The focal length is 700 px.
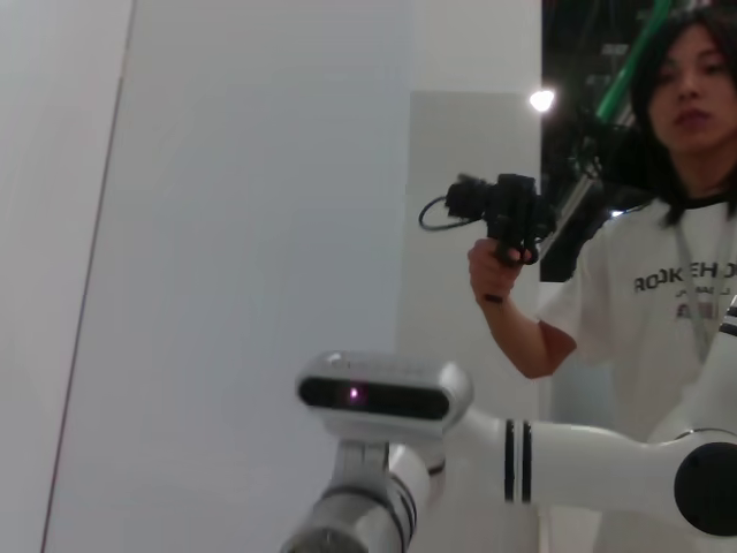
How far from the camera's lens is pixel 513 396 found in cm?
175.7

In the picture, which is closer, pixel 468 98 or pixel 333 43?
pixel 333 43

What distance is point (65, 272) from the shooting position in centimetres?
83.4

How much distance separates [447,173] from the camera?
1961mm

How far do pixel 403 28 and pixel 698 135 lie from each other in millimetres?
459

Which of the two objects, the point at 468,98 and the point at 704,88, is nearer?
the point at 704,88

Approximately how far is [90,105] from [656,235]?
2.775 ft

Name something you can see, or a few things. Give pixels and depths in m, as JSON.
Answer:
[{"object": "person", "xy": [674, 265], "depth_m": 1.079}]

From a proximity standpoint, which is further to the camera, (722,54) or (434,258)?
(434,258)

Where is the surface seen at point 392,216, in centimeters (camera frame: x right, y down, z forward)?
(4.1, -8.6, 93.4)

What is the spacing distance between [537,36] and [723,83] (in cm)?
116.2

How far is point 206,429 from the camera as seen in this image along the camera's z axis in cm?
84.0

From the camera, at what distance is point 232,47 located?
3.262 feet

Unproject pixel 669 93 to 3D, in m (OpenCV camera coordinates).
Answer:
(0.458, -0.277, 1.053)

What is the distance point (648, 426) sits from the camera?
108.5 cm

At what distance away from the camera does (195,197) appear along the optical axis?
92.8 centimetres

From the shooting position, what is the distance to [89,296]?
88.2 cm

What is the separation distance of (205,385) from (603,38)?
446.1cm
